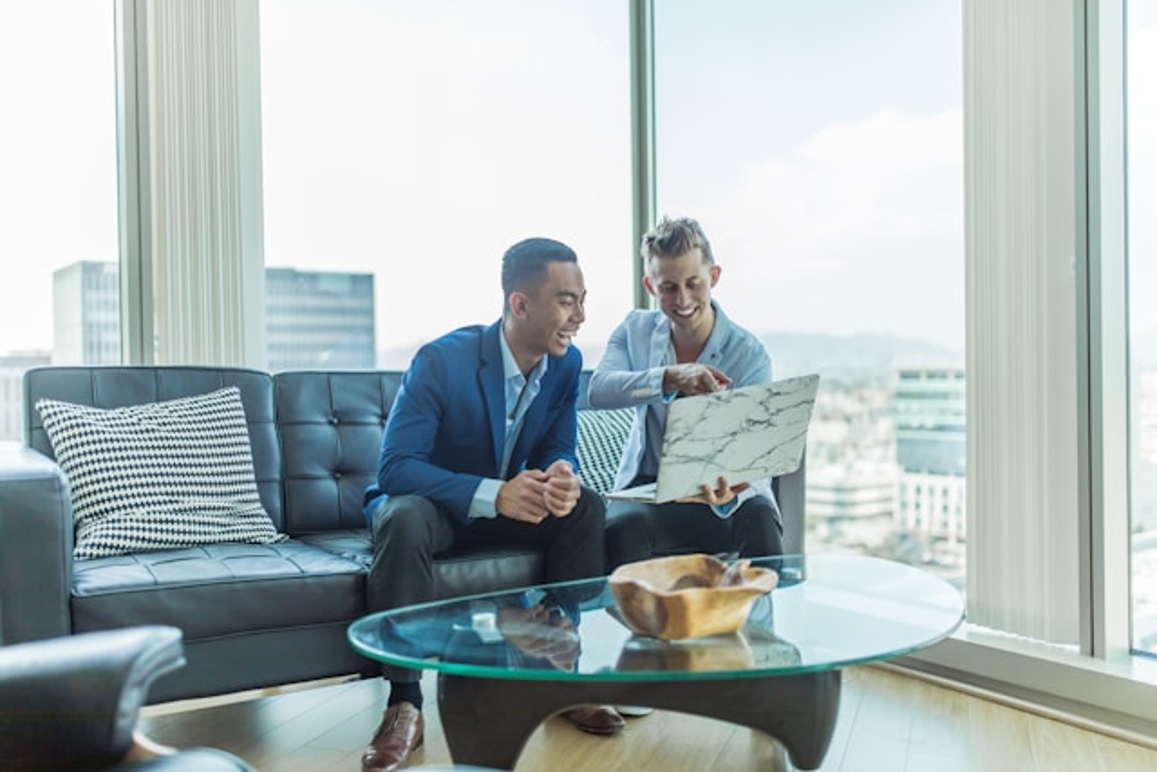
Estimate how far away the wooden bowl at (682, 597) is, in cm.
147.2
